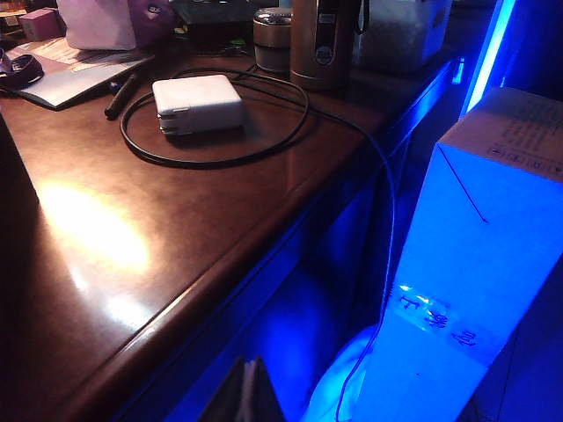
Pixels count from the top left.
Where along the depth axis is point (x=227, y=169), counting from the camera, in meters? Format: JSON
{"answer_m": 0.339}
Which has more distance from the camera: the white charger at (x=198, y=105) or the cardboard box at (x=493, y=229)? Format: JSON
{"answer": "white charger"}
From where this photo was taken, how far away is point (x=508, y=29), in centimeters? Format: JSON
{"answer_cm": 54.4}
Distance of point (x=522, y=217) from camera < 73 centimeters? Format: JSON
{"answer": true}
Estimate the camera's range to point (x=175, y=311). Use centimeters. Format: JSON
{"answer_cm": 22.3}
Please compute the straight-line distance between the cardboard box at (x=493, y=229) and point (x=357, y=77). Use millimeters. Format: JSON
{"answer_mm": 275}
